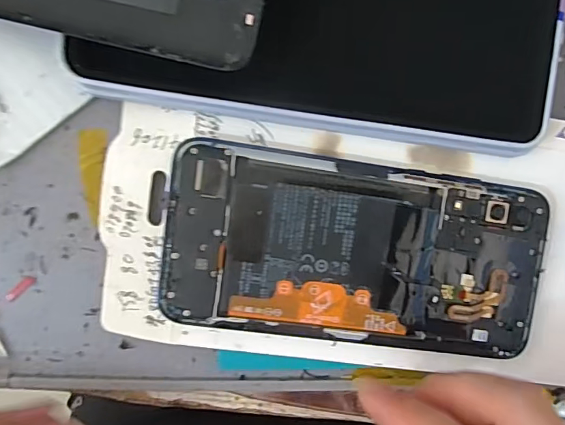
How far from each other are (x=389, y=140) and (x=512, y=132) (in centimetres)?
5.0

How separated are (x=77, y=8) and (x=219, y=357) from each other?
14.2 centimetres

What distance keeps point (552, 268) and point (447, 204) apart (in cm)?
6.0

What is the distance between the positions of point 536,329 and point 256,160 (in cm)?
14.4

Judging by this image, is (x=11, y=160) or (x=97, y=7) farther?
(x=11, y=160)

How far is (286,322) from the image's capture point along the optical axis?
19.1cm

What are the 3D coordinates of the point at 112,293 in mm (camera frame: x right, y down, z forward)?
(-68, 34, 202)

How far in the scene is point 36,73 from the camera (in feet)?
0.669

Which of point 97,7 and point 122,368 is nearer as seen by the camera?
point 97,7

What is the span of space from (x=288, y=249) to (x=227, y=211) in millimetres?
29

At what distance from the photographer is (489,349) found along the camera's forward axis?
0.621 feet

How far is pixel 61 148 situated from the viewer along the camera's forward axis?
0.682ft

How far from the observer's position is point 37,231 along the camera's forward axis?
209mm

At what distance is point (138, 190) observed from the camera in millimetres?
203

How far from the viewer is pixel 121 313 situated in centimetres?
20.2

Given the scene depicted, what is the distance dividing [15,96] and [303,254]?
0.418ft

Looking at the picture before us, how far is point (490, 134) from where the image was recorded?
18.4 centimetres

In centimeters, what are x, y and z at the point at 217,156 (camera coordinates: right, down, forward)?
(-2.4, -2.1, 19.2)

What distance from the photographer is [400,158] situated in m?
0.197

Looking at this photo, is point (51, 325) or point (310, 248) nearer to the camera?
point (310, 248)

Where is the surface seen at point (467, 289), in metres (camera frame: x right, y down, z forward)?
(0.080, 0.033, 0.188)
